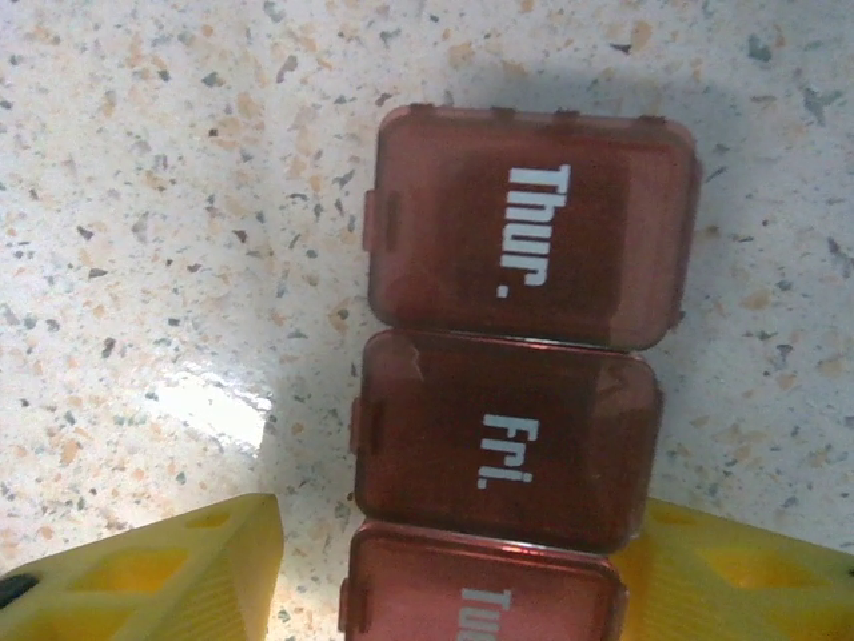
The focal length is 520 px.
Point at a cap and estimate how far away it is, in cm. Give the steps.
Pixel: (541, 226)
Edges: (365, 204), (689, 239)
Apparent size = sqrt((689 - 365)^2 + (239 - 204)^2) = 326 px
True size: about 4.1 cm
Distance from the camera = focal length * true size / apparent size = 520 * 4.1 / 326 = 6.5 cm
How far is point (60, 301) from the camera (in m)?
0.100
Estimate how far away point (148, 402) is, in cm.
10.1
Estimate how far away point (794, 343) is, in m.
0.084
